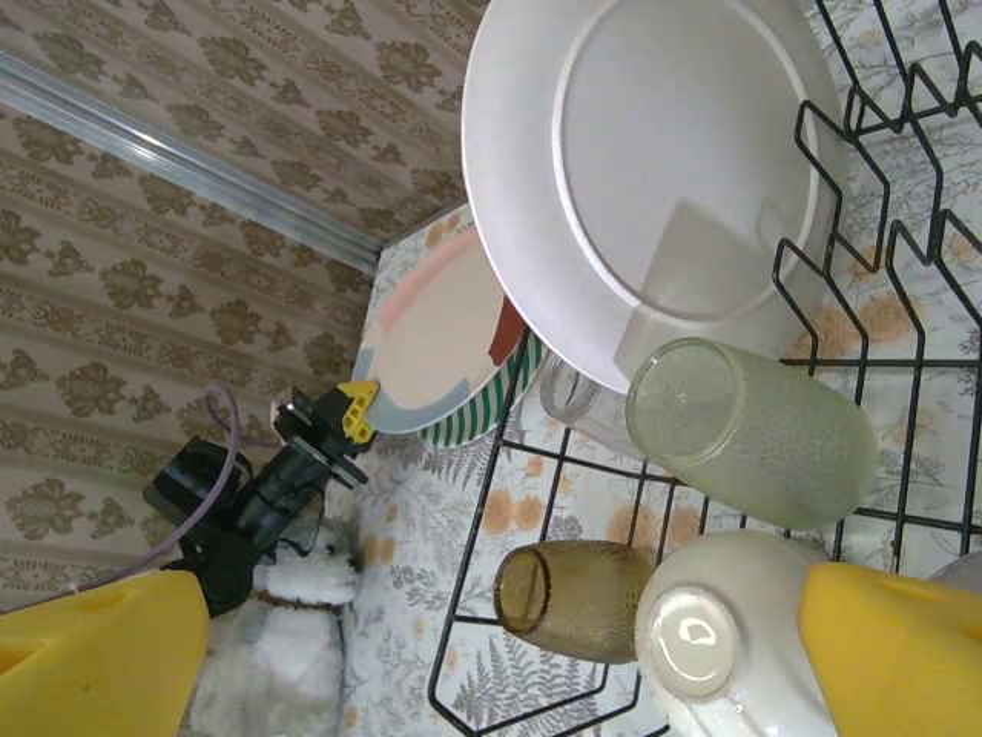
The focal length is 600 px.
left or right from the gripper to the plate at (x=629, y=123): right
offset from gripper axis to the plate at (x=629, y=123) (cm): right 6.5; up 5.7
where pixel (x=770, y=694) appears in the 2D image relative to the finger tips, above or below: below
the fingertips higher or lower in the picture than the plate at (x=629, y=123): lower
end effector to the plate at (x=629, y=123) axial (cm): 23.8
